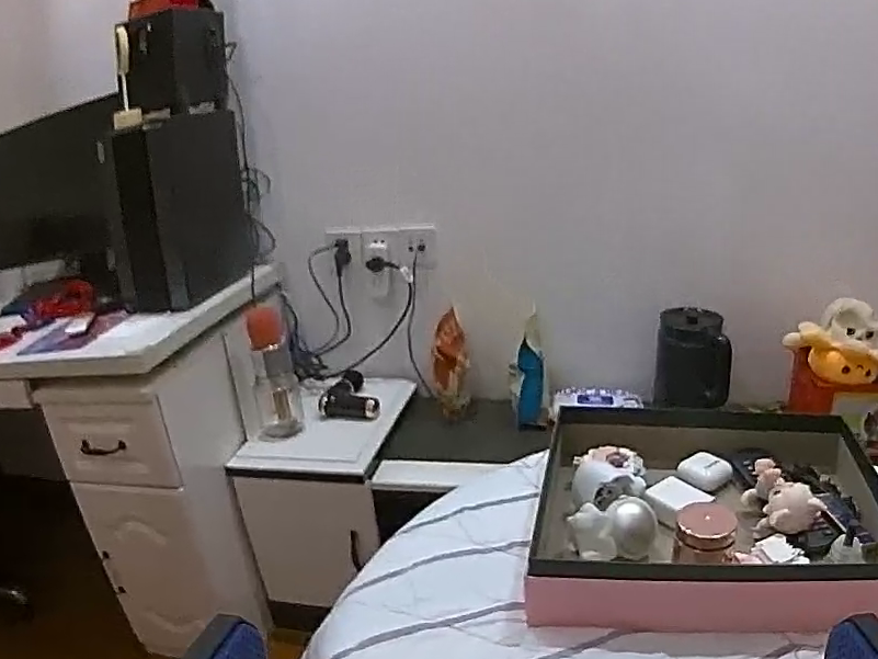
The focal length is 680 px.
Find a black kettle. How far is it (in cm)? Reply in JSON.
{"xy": [694, 358], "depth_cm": 128.9}
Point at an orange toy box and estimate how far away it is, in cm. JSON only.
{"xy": [875, 407], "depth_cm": 120.1}
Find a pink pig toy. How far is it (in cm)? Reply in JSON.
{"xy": [789, 502], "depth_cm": 50.0}
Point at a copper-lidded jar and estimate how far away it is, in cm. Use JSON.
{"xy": [705, 530], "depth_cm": 46.5}
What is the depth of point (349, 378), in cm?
145.8
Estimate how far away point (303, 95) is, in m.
1.26
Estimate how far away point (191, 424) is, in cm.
110.0
